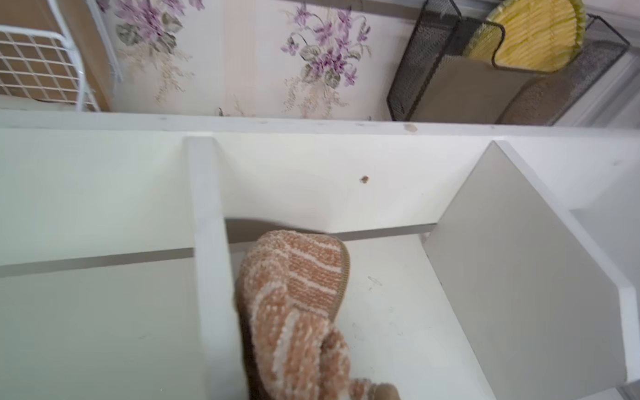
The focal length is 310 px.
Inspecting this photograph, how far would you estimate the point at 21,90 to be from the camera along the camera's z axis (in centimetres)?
26.6

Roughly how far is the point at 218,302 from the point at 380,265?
183 mm

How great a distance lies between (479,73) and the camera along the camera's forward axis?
0.375 m

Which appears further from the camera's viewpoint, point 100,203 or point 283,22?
point 283,22

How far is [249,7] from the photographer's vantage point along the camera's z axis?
37.9cm

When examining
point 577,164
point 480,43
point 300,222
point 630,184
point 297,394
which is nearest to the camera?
point 297,394

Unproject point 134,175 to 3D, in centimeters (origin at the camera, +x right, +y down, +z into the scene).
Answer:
(-9.0, -1.0, 15.4)

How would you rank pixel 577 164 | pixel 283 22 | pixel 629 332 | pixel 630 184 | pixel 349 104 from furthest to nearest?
pixel 349 104 → pixel 283 22 → pixel 630 184 → pixel 577 164 → pixel 629 332

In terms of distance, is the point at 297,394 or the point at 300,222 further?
the point at 300,222

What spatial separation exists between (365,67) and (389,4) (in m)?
0.076

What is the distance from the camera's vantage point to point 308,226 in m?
0.215

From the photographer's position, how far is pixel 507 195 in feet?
0.647

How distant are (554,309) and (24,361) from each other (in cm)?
29.4

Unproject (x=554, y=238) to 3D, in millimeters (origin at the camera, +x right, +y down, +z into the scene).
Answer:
(129, 21, 168)

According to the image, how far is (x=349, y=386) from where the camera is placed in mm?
74

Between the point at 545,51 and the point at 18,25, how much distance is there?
55.6 cm

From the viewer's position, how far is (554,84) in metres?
0.421

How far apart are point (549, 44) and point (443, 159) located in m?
0.351

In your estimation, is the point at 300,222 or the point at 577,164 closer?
the point at 300,222

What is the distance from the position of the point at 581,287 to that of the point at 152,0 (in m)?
0.445

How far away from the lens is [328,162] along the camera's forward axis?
0.596ft

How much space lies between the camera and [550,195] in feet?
0.581

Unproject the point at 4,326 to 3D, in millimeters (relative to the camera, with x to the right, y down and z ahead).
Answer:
(-180, 68, 174)
